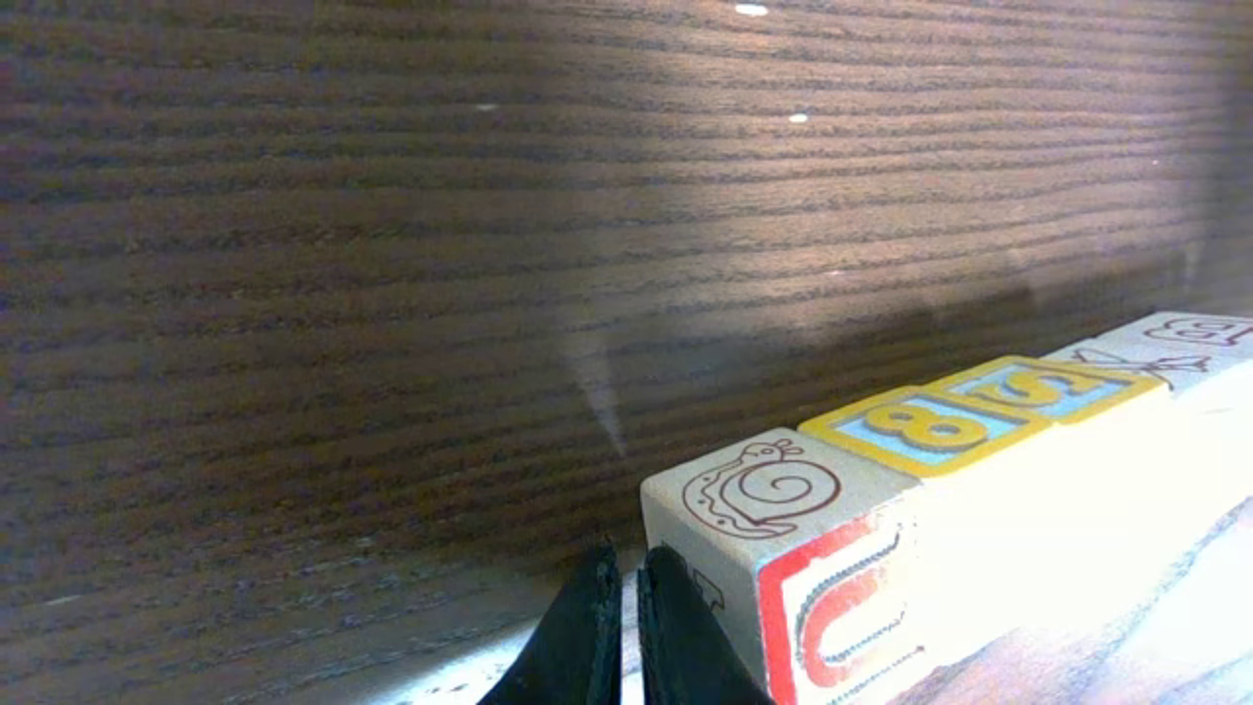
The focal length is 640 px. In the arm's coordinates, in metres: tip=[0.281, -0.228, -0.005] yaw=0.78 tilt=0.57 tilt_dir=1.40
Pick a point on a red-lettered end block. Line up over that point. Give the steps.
Red-lettered end block: pixel (786, 559)
Spot straight below the gripper: (612, 567)
Error right in the picture: about 0.009 m
Error up in the picture: about 0.012 m
Picture right, in the arm's axes = (cos(yaw), sin(yaw)) = (cos(0.78), sin(0.78)) = (0.711, 0.703)
Picture up, in the arm's axes = (-sin(yaw), cos(yaw)) = (-0.703, 0.711)
Move = error right * picture right + error up * picture up = 0.009 * (0.711, 0.703) + 0.012 * (-0.703, 0.711) = (-0.002, 0.015) m
Target = tip + move = (0.281, -0.228) + (-0.002, 0.015) = (0.279, -0.213) m
Distance to move = sqrt((-0.002)^2 + 0.015^2) = 0.015 m
Lined up before the move (within 0.02 m)? 0.015 < 0.02, so yes
